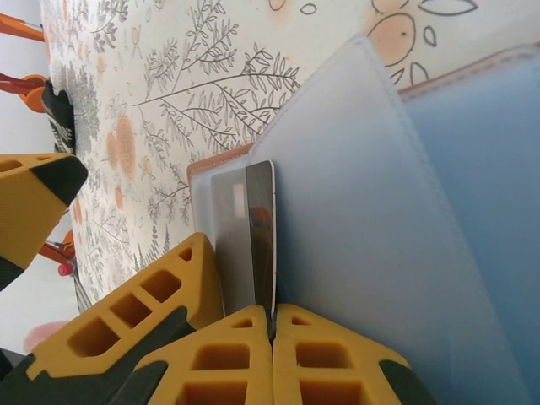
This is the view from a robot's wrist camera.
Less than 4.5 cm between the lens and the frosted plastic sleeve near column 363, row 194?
no
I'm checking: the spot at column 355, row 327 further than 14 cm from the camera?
no
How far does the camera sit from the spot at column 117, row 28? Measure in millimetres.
219 mm
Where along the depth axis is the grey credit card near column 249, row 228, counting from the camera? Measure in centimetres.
11.6 cm
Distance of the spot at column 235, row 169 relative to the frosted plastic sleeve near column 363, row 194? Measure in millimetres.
58 mm
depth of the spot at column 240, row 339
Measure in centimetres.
7.1 cm
